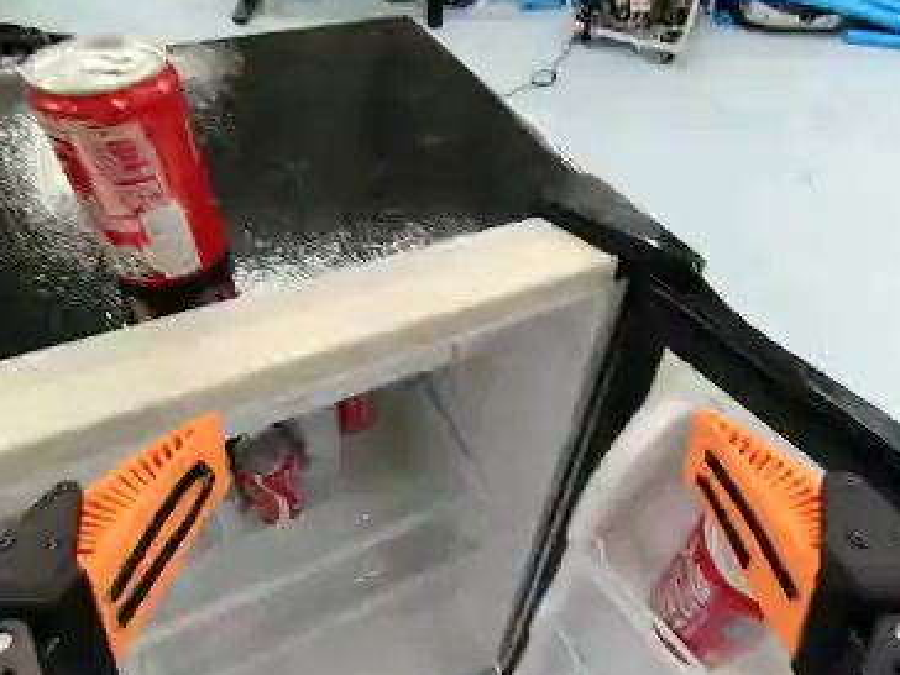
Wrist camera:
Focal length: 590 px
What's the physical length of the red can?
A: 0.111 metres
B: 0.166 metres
A

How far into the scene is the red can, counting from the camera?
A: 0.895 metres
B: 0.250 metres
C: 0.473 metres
B

